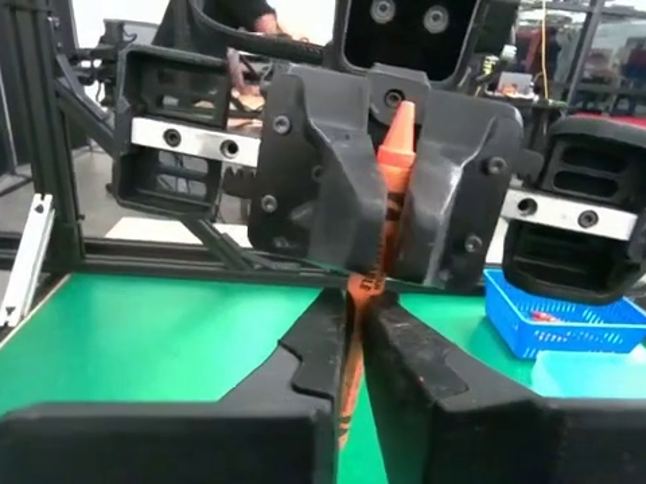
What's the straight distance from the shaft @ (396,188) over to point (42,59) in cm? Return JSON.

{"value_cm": 49.4}

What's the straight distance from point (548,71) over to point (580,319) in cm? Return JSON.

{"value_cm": 429.6}

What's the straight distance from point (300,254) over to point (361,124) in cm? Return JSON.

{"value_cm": 4.2}

